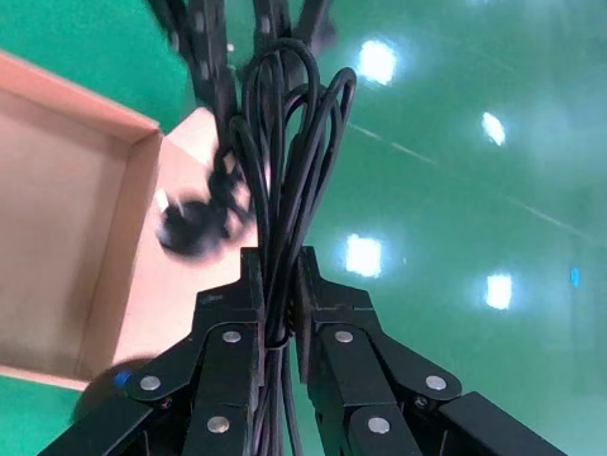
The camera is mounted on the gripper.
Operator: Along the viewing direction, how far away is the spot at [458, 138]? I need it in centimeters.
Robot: 90.7
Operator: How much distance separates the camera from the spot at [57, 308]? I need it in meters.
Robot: 0.444
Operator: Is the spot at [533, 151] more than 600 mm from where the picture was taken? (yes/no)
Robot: Yes.
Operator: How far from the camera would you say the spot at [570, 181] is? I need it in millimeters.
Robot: 1148
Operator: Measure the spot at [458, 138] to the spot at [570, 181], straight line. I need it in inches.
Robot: 14.7
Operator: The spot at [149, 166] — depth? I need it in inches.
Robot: 19.0
